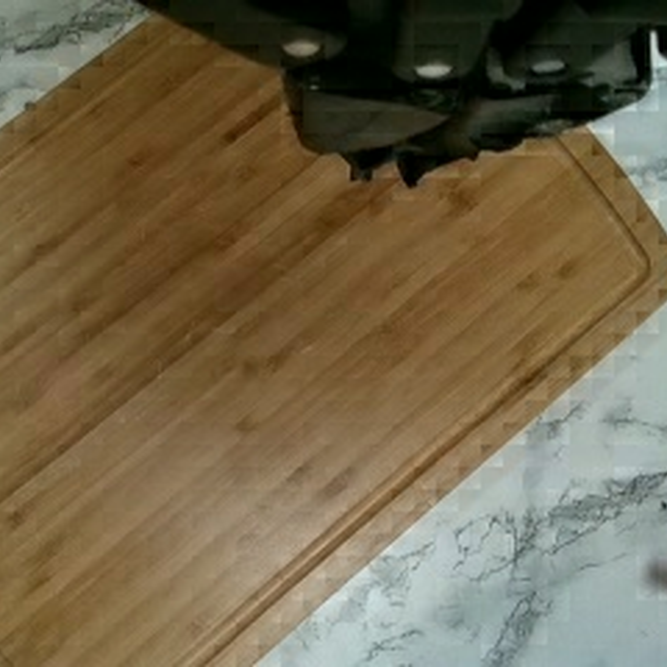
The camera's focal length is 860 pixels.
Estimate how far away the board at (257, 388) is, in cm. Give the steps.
Physical size ~ 29.3 cm
Endpoints: (39, 105), (379, 547)
Size in pixels = sqrt((379 - 39)**2 + (547 - 105)**2) = 558 px
Depth = focal length * physical size / size in pixels = 860 * 29.3 / 558 = 45.2 cm
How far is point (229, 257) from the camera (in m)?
0.44
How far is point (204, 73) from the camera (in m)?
0.47
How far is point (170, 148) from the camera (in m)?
0.46
